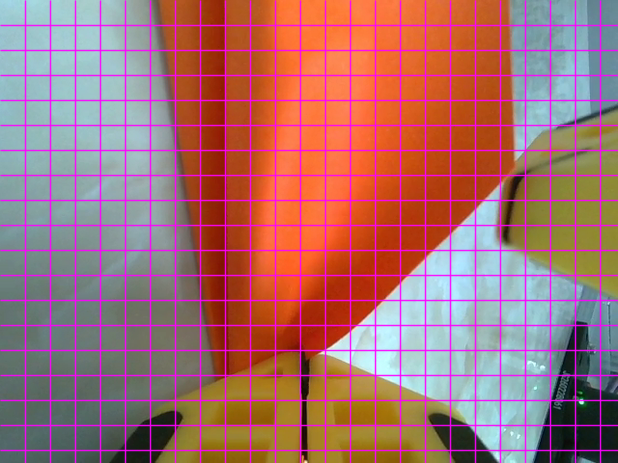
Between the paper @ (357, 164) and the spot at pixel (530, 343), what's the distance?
It comes to 25.4 cm.
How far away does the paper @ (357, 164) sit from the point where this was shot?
Its depth is about 9.4 cm.
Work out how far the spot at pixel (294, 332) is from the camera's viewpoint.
9.0 cm.
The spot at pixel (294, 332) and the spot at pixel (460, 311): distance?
11.6 cm
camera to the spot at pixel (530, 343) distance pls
Its depth is about 27.3 cm.
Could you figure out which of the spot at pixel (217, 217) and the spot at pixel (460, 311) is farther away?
The spot at pixel (460, 311) is further away.
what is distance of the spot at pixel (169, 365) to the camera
7.5 cm or so.
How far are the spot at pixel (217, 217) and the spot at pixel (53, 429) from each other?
Roughly 4.6 cm in a straight line.
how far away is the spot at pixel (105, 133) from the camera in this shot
6.5 cm from the camera.
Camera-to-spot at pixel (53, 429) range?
Roughly 6.1 cm.
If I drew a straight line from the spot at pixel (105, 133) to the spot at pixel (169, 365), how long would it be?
The distance is about 4.5 cm.
